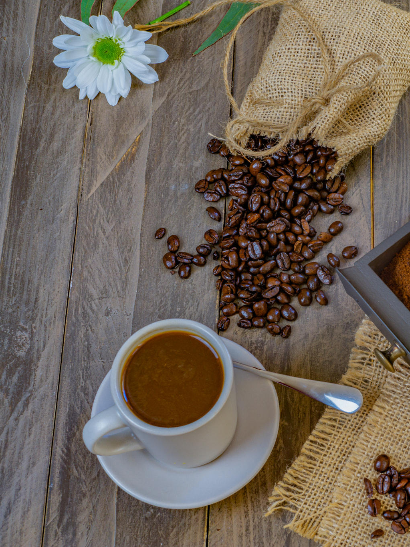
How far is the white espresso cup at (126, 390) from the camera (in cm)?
89.0
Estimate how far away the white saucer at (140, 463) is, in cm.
93.5
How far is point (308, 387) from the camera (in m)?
0.96
